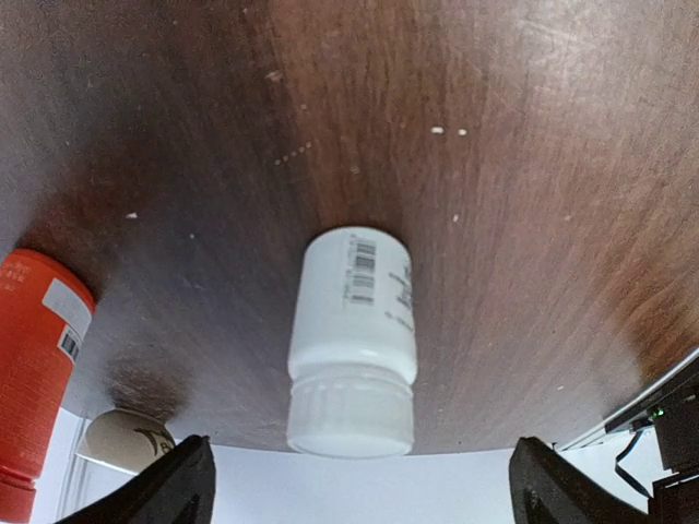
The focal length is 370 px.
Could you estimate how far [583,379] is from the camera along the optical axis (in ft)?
0.661

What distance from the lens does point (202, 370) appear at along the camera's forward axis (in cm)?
19.8

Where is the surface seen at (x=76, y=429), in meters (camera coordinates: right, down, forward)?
(-0.473, 0.262, 0.452)

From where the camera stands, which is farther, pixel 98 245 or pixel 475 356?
pixel 475 356

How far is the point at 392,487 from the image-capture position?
401 mm

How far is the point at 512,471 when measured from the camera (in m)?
0.091

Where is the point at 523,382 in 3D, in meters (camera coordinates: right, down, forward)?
(0.099, 0.066, 0.200)

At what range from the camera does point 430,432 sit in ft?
0.966

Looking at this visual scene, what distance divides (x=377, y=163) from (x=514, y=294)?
7.6cm

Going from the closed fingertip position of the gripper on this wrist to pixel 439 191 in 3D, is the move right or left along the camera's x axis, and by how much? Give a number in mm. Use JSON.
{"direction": "right", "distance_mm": 20}

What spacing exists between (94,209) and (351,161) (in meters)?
0.086

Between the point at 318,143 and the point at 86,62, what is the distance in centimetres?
6.2

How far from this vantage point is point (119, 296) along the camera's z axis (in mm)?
140

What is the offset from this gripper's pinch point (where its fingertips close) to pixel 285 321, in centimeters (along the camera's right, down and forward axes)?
(-3.1, -3.3, 5.5)

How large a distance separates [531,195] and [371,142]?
46mm

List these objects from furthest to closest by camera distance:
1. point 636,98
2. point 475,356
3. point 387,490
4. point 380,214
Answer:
point 387,490 → point 475,356 → point 380,214 → point 636,98

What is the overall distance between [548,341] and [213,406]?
0.240 m

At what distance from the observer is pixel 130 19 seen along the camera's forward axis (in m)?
0.055

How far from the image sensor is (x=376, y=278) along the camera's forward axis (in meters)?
0.093

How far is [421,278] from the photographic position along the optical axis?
12.2cm

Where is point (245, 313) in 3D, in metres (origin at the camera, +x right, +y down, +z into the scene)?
(-0.046, 0.017, 0.144)

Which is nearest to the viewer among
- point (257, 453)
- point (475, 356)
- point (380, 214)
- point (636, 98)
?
point (636, 98)

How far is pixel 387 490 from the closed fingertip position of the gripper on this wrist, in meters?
0.377

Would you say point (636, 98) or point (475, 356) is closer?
point (636, 98)

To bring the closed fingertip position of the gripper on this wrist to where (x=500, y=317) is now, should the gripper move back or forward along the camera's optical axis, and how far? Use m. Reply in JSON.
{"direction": "forward", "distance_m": 0.048}

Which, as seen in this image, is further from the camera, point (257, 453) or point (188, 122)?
point (257, 453)

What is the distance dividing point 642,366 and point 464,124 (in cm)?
22.2
